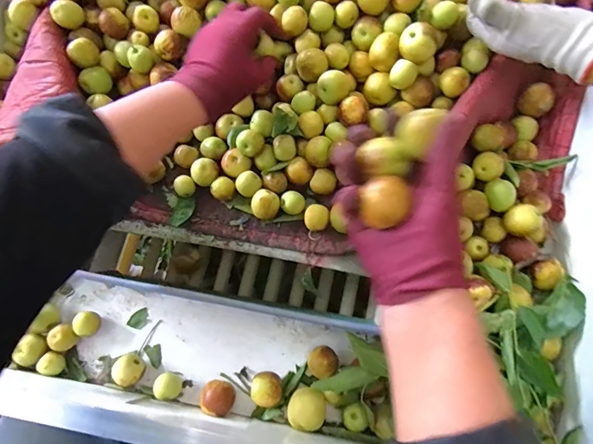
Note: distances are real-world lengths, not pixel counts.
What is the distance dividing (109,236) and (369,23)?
450mm

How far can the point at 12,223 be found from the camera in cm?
24.3

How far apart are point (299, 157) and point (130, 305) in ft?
0.903

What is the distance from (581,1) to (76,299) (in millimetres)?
691

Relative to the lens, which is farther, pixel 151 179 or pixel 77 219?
pixel 151 179

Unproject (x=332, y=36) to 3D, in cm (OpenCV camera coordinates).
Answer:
(4.7, -24.0, 48.3)

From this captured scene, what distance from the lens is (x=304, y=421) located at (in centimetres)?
37.8

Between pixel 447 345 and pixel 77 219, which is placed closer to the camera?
pixel 447 345

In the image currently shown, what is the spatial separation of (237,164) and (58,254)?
0.793 ft

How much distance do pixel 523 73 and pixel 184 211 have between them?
1.497 feet

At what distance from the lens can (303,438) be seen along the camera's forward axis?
15.12 inches

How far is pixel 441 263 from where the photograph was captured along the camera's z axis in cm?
26.0

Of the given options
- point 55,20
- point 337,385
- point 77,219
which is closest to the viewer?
point 77,219

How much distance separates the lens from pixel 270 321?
441 mm

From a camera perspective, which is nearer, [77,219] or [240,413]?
[77,219]

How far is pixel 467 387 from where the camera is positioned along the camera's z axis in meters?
0.241

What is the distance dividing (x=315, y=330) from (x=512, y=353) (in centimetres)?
20.3

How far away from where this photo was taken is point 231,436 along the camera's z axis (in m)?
0.333

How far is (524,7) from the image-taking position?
1.136 feet

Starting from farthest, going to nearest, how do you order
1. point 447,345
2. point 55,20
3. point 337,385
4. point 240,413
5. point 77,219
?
point 55,20 > point 240,413 > point 337,385 > point 77,219 > point 447,345

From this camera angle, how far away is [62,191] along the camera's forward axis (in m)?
0.264

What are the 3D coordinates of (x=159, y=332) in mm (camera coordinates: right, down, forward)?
(-162, 131, 443)

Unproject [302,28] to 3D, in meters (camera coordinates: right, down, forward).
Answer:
(0.007, -0.242, 0.467)
